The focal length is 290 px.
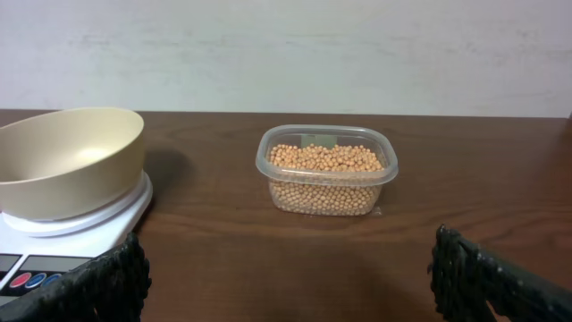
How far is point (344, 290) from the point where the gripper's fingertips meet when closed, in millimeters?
197

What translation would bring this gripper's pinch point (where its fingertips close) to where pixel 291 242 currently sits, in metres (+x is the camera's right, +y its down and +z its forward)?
(0.009, 0.055, 0.217)

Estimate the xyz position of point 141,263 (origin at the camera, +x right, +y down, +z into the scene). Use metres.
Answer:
(-0.046, 0.034, 0.094)

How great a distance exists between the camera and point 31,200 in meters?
0.248

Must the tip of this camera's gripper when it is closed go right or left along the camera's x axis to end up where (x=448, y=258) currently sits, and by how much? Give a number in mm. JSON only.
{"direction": "right", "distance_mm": 47}

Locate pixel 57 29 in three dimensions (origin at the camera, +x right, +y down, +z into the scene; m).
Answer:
(-0.430, -0.247, 0.547)

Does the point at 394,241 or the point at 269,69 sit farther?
the point at 269,69

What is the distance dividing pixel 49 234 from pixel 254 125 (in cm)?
35.9

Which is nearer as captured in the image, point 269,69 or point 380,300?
point 380,300

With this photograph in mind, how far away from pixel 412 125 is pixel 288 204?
0.343 meters

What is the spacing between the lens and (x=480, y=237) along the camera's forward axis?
312mm

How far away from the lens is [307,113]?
0.626 m

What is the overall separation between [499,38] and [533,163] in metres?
0.266

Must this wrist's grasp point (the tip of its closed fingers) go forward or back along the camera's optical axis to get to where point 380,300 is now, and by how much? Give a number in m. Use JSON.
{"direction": "forward", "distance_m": 0.160}

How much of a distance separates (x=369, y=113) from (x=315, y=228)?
1.232ft

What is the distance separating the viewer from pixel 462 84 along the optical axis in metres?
0.592

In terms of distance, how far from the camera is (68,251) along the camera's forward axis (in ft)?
0.911

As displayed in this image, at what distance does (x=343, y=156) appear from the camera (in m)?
0.362

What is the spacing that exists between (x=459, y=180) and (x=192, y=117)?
0.492 metres

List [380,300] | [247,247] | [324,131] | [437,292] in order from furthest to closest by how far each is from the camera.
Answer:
[324,131] → [247,247] → [380,300] → [437,292]

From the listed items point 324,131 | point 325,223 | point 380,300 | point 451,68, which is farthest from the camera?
point 451,68

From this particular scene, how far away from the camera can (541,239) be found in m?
0.308

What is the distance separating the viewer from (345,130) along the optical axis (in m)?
0.385

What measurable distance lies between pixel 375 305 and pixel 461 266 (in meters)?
0.203

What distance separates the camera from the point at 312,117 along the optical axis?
601 mm

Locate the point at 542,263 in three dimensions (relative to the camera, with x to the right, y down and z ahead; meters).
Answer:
(0.253, 0.102, 0.281)
